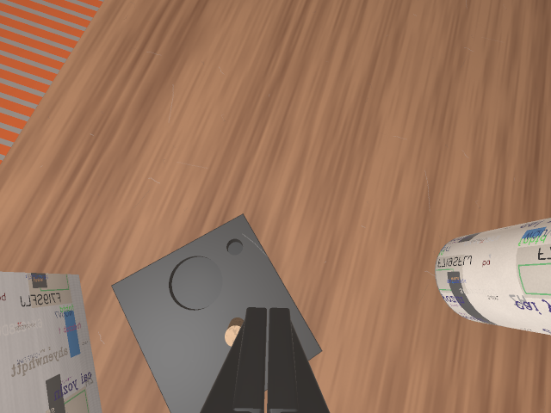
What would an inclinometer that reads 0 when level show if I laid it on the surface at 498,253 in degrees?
90 deg
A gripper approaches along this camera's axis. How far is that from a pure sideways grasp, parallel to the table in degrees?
75 deg
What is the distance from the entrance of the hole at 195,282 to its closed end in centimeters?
0.7 cm
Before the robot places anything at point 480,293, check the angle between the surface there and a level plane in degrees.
90 deg
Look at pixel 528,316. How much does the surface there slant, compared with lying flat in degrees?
90 deg
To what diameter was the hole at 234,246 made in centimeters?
0.9 cm
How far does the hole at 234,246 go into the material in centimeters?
1.4 cm
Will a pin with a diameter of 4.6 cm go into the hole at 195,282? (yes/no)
no
